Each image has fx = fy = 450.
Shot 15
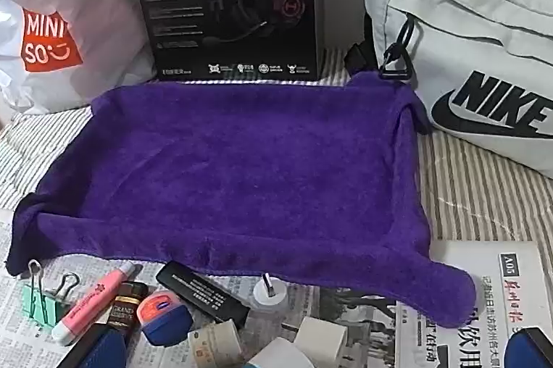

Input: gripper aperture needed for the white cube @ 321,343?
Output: Looks like 30 millimetres.
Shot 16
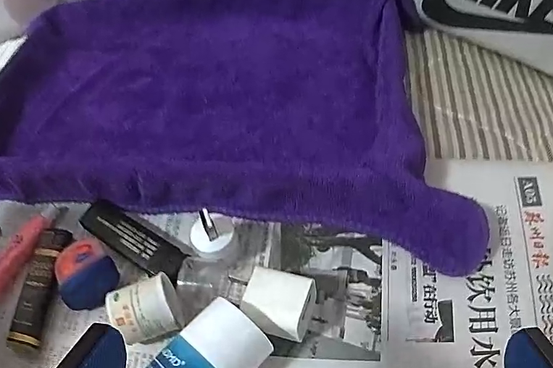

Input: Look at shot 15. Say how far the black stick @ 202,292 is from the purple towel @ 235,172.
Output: Around 135 millimetres.
